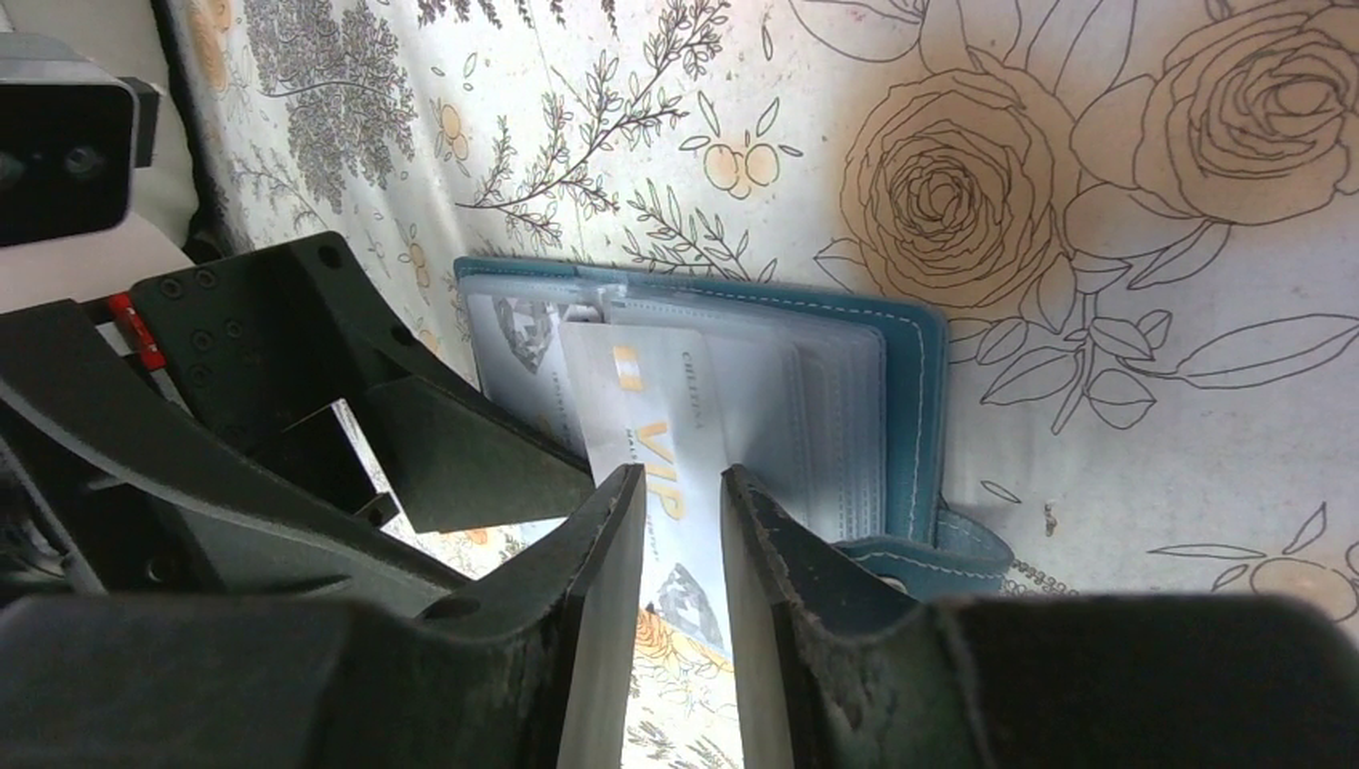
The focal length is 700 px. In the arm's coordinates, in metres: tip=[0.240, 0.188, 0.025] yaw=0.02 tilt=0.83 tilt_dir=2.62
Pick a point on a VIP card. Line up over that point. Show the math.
VIP card: at (640, 402)
Spot straight below the gripper: (711, 459)
Gap right in the picture ≈ -0.023 m
Gap up in the picture ≈ 0.006 m
Picture right, in the arm's axes = (cos(yaw), sin(yaw)) = (cos(0.02), sin(0.02)) = (1.000, 0.020)
Picture up, in the arm's axes = (-sin(yaw), cos(yaw)) = (-0.020, 1.000)
Move = gap right * picture right + gap up * picture up = -0.023 * (1.000, 0.020) + 0.006 * (-0.020, 1.000) = (-0.023, 0.006) m
Goal = tip + move = (0.240, 0.188) + (-0.023, 0.006) = (0.217, 0.194) m
Length of the move = sqrt((-0.023)^2 + 0.006^2) = 0.024 m
Already lined up (within 0.02 m)? 0.024 >= 0.02, so no
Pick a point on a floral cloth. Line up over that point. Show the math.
Floral cloth: at (1124, 193)
Spot straight below the gripper: (711, 459)
Gap right in the picture ≈ 0.062 m
Gap up in the picture ≈ 0.066 m
Picture right, in the arm's axes = (cos(yaw), sin(yaw)) = (cos(0.02), sin(0.02)) = (1.000, 0.020)
Picture up, in the arm's axes = (-sin(yaw), cos(yaw)) = (-0.020, 1.000)
Move = gap right * picture right + gap up * picture up = 0.062 * (1.000, 0.020) + 0.066 * (-0.020, 1.000) = (0.061, 0.067) m
Goal = tip + move = (0.240, 0.188) + (0.061, 0.067) = (0.301, 0.255) m
Length of the move = sqrt(0.061^2 + 0.067^2) = 0.091 m
Already lined up (within 0.02 m)? 0.091 >= 0.02, so no
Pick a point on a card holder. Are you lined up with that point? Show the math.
Card holder: at (914, 402)
Spot straight below the gripper: (711, 459)
Gap right in the picture ≈ 0.039 m
Gap up in the picture ≈ 0.024 m
Picture right, in the arm's axes = (cos(yaw), sin(yaw)) = (cos(0.02), sin(0.02)) = (1.000, 0.020)
Picture up, in the arm's axes = (-sin(yaw), cos(yaw)) = (-0.020, 1.000)
Move = gap right * picture right + gap up * picture up = 0.039 * (1.000, 0.020) + 0.024 * (-0.020, 1.000) = (0.039, 0.025) m
Goal = tip + move = (0.240, 0.188) + (0.039, 0.025) = (0.279, 0.213) m
Length of the move = sqrt(0.039^2 + 0.025^2) = 0.046 m
Lined up (within 0.02 m)? 0.046 >= 0.02, so no
